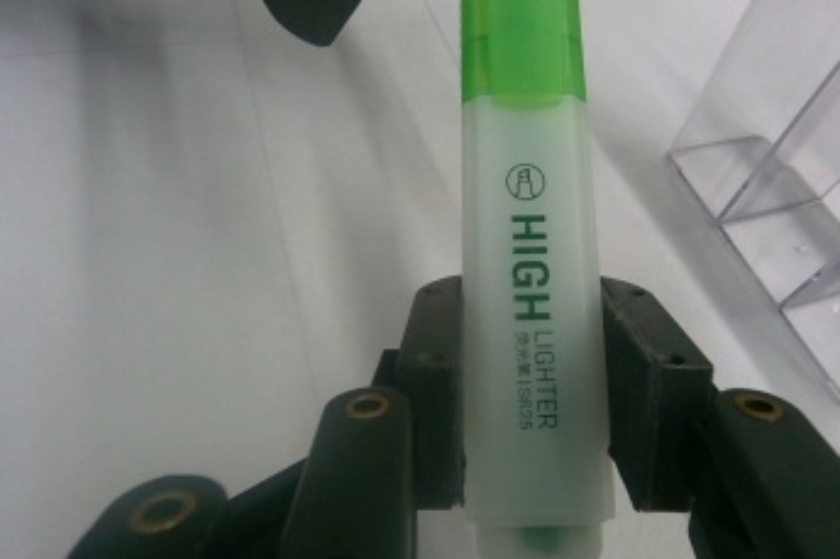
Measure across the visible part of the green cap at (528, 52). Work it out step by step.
Physical size: about 1.9 cm
Opposite edges: (462, 52), (579, 52)
Size in the image = 579 - 462 = 117 px
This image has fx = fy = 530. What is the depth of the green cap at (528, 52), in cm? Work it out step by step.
Distance from the camera = focal length * physical size / size in the image = 530 * 1.9 / 117 = 8.6 cm
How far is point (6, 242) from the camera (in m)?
0.170
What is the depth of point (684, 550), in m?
0.149
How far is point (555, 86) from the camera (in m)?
0.083
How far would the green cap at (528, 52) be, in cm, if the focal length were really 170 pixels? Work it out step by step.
Distance from the camera = focal length * physical size / size in the image = 170 * 1.9 / 117 = 2.8 cm
